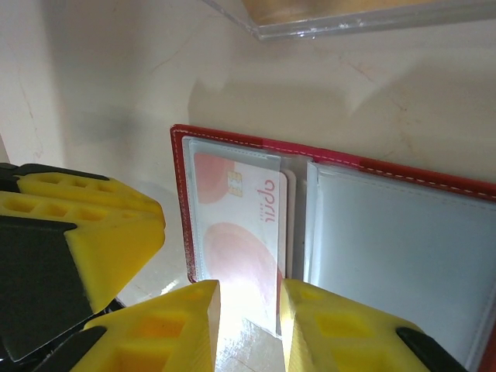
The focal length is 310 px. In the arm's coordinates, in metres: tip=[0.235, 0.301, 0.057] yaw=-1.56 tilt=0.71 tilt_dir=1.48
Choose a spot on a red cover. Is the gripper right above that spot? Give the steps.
Red cover: at (476, 189)
Where the gripper would land: (310, 245)
Gap right in the image ≈ 0.044 m
Gap up in the image ≈ 0.036 m
Image right, in the arm's axes = (cos(yaw), sin(yaw)) = (cos(-1.56), sin(-1.56)) = (0.011, -1.000)
Image up, in the arm's axes = (-sin(yaw), cos(yaw)) = (1.000, 0.011)
Move = gap right × image right + gap up × image up = 0.044 × (0.011, -1.000) + 0.036 × (1.000, 0.011) = (0.036, -0.044) m
Target = tip + move = (0.235, 0.301) + (0.036, -0.044) = (0.271, 0.257) m
Length of the move = √(0.036² + (-0.044)²) = 0.057 m
Lined up (within 0.02 m)? 0.057 ≥ 0.02, so no
